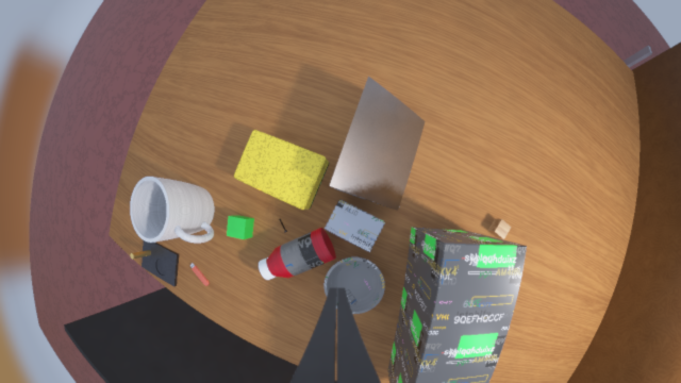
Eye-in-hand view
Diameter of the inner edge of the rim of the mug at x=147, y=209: 0.078 meters
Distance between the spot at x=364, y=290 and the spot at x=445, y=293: 0.168 meters
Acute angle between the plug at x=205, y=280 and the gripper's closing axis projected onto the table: 43 deg
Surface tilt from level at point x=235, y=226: 0 deg
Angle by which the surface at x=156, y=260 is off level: 7 deg
